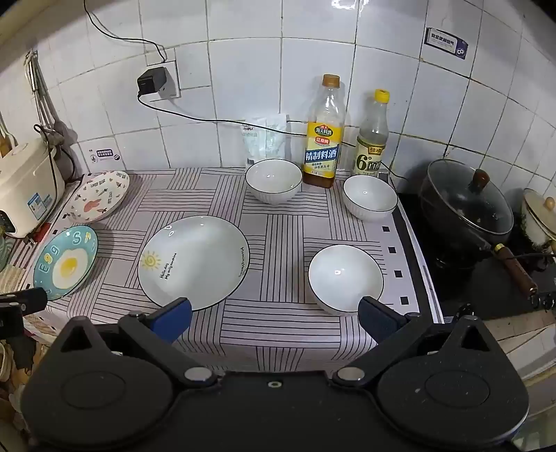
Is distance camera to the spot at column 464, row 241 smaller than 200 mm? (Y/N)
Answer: N
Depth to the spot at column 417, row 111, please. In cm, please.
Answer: 49.1 cm
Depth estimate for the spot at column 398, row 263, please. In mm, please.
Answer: 458 mm
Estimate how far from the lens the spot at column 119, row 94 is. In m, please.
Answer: 0.484 m
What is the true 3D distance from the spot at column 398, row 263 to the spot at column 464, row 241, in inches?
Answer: 6.4 in
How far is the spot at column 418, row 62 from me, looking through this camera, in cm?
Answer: 39.7 cm
